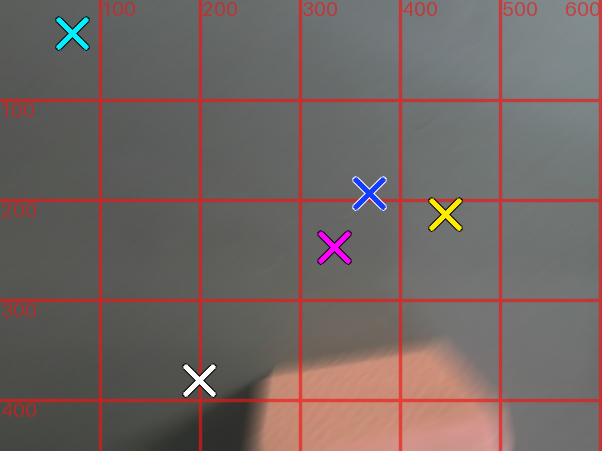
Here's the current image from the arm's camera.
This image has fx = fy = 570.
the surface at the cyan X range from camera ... 18.4 cm
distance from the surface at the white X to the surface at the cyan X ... 12.0 cm
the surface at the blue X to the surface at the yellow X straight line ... 2.7 cm
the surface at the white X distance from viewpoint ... 19.1 cm
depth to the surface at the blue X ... 18.8 cm
